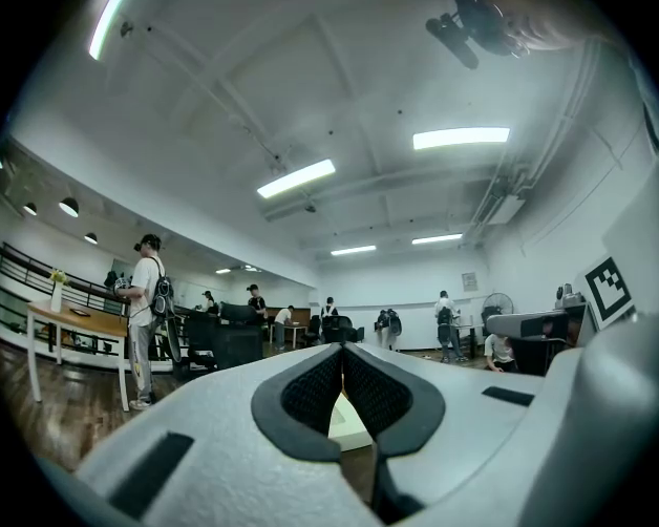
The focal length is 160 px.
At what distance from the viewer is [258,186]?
3035 mm

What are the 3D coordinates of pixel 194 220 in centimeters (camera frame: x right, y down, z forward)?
(-231.8, -72.6, 223.3)

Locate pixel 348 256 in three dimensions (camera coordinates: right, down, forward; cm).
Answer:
(65.8, -23.2, 533.7)

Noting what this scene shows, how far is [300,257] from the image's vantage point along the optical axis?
491.5cm

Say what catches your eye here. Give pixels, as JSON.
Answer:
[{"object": "cream box", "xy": [347, 422]}]

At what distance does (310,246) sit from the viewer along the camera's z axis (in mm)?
4872

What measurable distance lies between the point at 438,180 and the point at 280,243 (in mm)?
3868

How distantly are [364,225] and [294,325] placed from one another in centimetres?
401.3

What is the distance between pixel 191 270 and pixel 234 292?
5.588 feet

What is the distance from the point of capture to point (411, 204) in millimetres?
3127

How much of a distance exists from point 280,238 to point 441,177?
12.895 ft

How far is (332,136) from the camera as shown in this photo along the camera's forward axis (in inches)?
81.90

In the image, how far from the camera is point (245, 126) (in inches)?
52.31

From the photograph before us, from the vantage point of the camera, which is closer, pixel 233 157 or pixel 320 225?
pixel 233 157

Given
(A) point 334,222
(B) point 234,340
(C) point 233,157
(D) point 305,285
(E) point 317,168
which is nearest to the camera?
(B) point 234,340

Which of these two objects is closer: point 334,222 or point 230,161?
point 230,161

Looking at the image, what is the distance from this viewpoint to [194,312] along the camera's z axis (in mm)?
2135

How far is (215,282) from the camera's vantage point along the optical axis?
5.01 m
